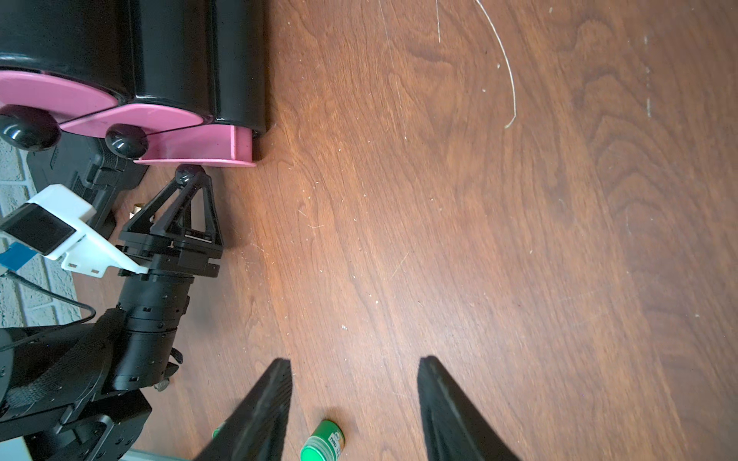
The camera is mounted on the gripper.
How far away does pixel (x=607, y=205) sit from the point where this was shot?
Around 0.156 m.
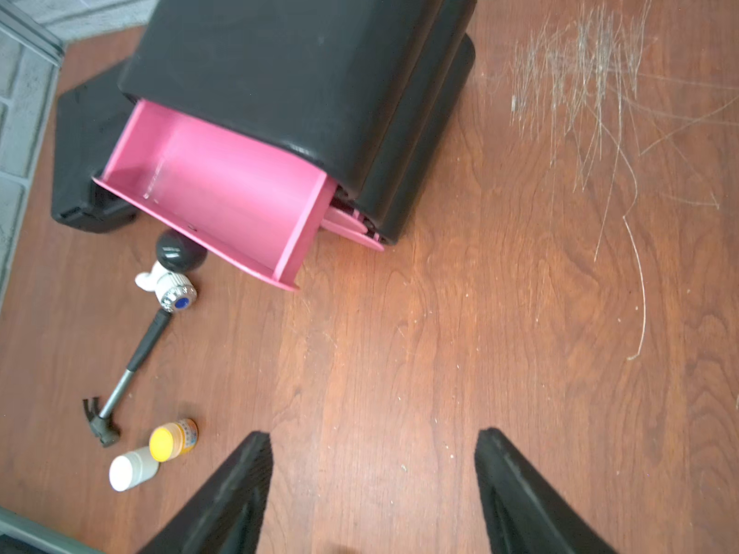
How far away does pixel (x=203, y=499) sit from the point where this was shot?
Around 0.070 m.
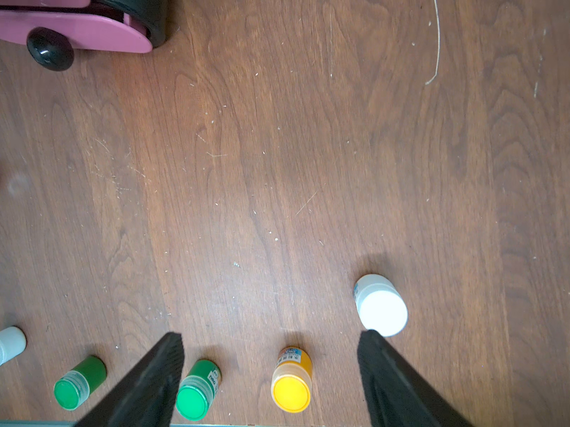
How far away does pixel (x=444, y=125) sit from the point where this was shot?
Around 0.186 m.
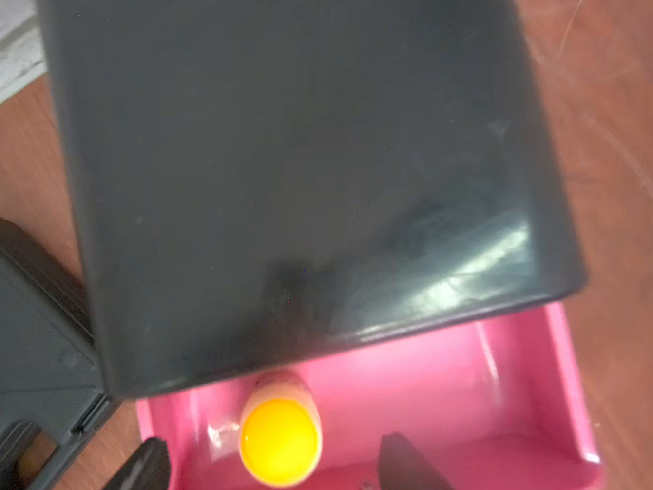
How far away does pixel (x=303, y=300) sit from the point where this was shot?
Around 0.115 m.
